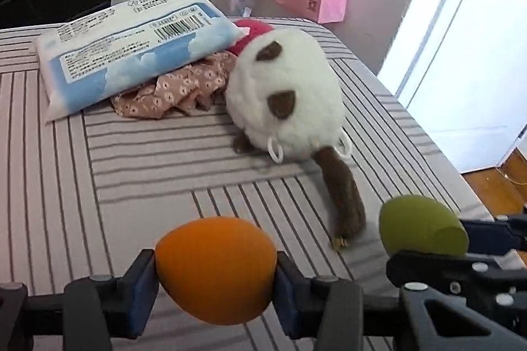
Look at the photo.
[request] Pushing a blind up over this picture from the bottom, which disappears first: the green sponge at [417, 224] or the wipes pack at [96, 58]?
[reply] the green sponge
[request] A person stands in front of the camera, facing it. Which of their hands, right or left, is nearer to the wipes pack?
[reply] right
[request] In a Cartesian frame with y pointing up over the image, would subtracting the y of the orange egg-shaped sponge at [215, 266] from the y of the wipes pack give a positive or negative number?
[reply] positive
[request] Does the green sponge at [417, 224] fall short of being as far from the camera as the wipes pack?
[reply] yes
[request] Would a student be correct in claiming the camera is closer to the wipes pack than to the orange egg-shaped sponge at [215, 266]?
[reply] no
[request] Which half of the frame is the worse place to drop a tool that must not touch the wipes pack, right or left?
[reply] left
